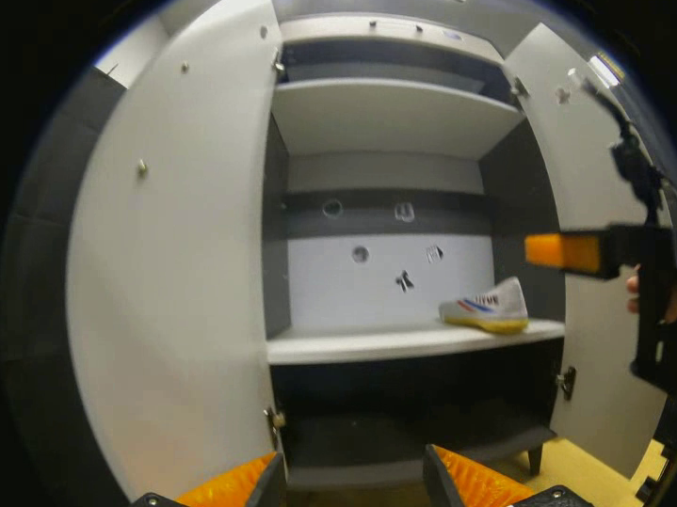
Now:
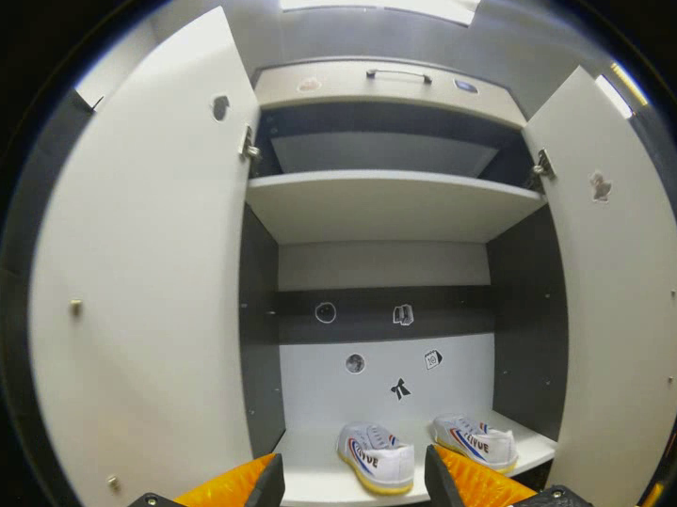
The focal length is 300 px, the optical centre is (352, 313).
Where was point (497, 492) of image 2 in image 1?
on the gripper
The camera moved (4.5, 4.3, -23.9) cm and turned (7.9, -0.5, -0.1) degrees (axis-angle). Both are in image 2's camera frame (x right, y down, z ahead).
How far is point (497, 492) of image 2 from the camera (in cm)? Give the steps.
Match in image 1: it moves with the camera, so can't triangulate
Estimated depth ~ 8.9 cm
